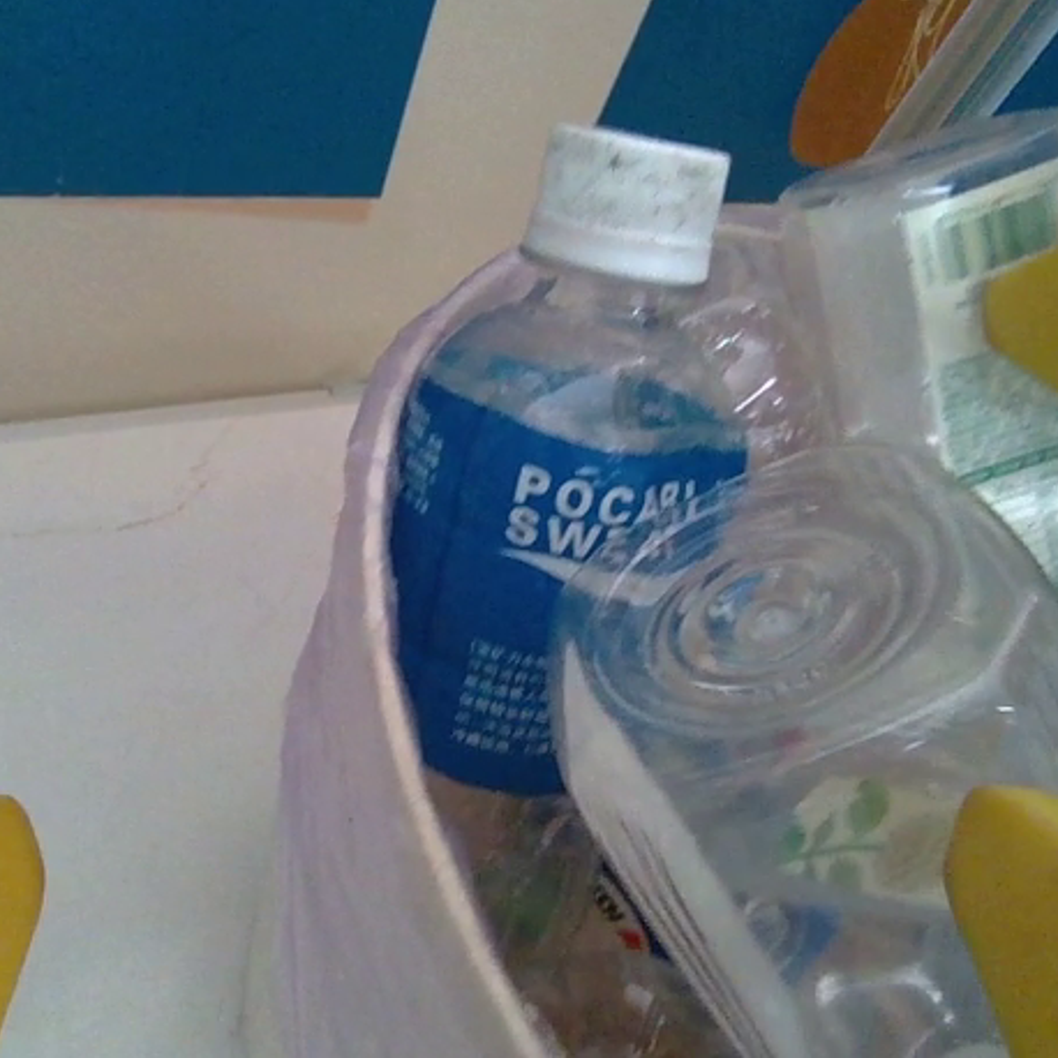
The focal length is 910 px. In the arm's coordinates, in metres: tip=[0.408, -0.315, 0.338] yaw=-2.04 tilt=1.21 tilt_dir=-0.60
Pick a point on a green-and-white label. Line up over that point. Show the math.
Green-and-white label: at (1052, 467)
Going straight down, the gripper lands: below the picture
Offset right in the picture ≈ 0.131 m
Offset up in the picture ≈ 0.100 m
Picture right, in the arm's axes = (cos(yaw), sin(yaw)) = (cos(-2.04), sin(-2.04)) = (-0.452, -0.892)
Picture up, in the arm's axes = (-sin(yaw), cos(yaw)) = (0.892, -0.452)
Move = offset right · picture right + offset up · picture up = 0.131 · (-0.452, -0.892) + 0.100 · (0.892, -0.452) = (0.030, -0.162) m
Target = tip + move = (0.408, -0.315) + (0.030, -0.162) = (0.438, -0.477) m
Distance to move = √(0.030² + (-0.162)²) = 0.165 m
Lined up to begin with (within 0.02 m)? 0.165 ≥ 0.02, so no
